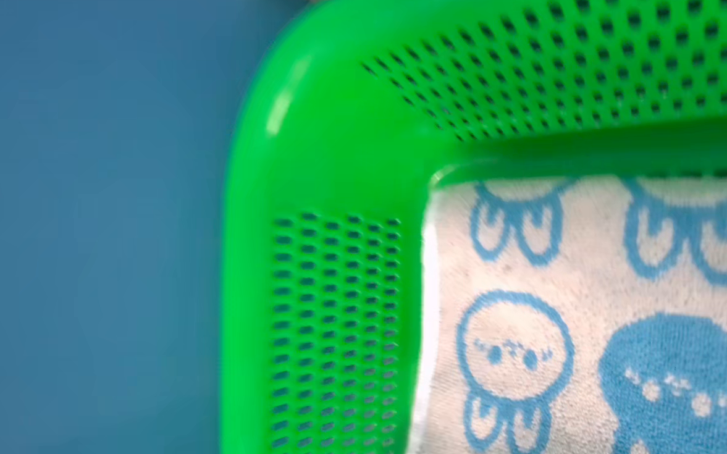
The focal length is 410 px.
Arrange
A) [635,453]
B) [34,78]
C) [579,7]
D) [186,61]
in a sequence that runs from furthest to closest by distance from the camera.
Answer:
[186,61], [34,78], [635,453], [579,7]

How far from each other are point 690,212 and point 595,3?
0.285ft

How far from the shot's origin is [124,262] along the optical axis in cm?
21.1

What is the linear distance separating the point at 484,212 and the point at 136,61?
170 mm

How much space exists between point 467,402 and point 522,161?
0.122m

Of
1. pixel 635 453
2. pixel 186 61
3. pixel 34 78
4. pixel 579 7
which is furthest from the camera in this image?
pixel 186 61

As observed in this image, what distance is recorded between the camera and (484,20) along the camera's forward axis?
0.449ft

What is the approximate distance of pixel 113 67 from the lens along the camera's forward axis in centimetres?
20.0

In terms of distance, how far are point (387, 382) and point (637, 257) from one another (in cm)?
14.9

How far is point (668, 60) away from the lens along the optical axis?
0.127 meters

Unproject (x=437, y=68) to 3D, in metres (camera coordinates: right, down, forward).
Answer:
(0.031, -0.060, 0.166)

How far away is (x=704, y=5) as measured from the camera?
10.5 cm

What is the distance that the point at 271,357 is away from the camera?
20.4 centimetres

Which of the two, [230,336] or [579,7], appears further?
[230,336]

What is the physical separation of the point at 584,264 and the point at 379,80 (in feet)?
0.389

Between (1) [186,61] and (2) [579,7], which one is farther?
(1) [186,61]

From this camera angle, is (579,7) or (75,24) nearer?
(579,7)

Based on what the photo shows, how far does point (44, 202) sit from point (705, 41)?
246 millimetres

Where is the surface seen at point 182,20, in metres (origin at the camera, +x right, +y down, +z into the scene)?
(-0.081, -0.090, 0.215)

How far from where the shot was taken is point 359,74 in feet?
0.585

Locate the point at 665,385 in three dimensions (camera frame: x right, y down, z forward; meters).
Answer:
(0.122, 0.060, 0.147)

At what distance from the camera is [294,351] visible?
0.210m

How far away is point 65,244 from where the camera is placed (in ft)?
0.646
